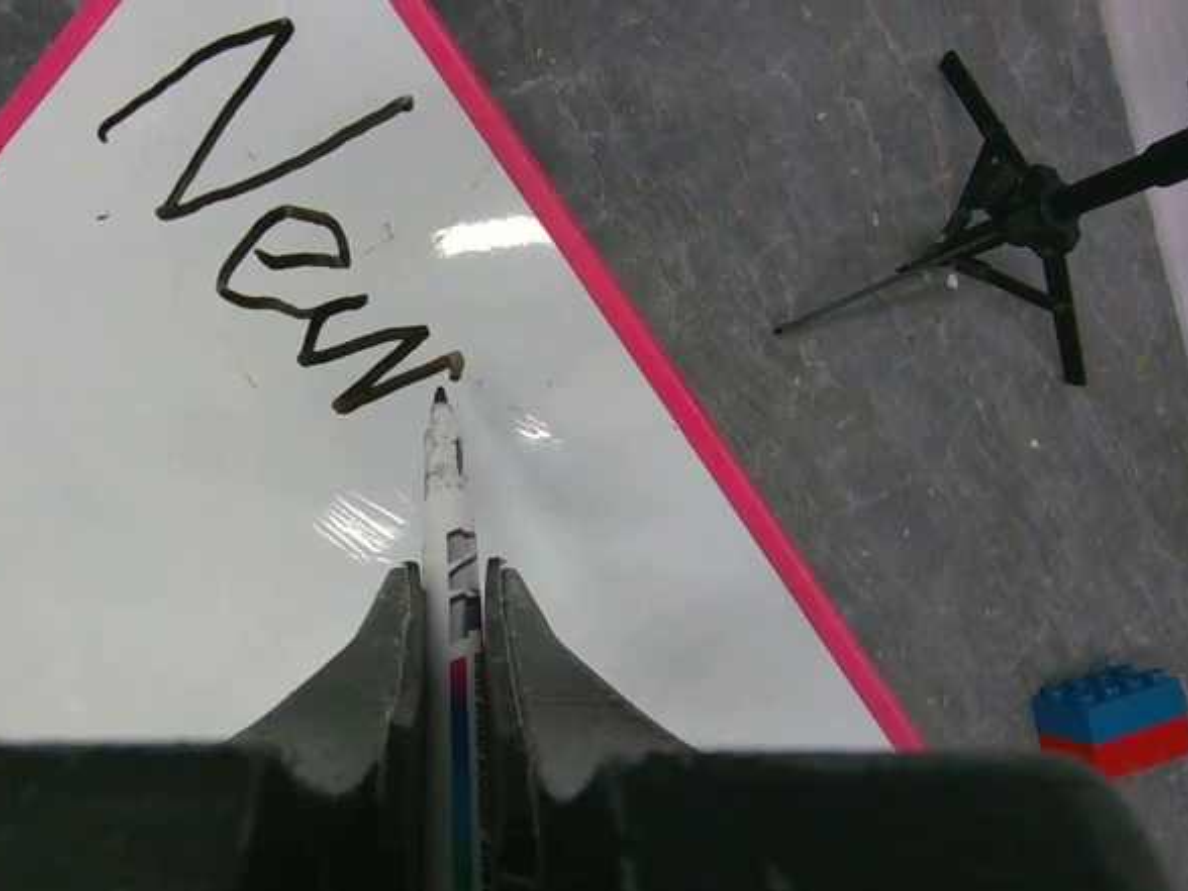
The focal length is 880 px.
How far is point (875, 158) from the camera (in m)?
0.45
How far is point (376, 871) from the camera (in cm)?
5.2
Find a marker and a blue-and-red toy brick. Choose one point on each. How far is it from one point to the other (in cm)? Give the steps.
Marker: pixel (453, 671), depth: about 9.7 cm
Blue-and-red toy brick: pixel (1108, 716), depth: about 43.0 cm
Offset in the image plane: about 33.1 cm
Depth offset = 43.0 - 9.7 = 33.3 cm
Distance = sqrt(offset in the image plane^2 + depth offset^2) = sqrt(33.1^2 + 33.3^2) = 47.0 cm
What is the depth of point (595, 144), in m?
0.41
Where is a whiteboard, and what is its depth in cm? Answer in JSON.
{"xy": [85, 504], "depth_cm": 24.8}
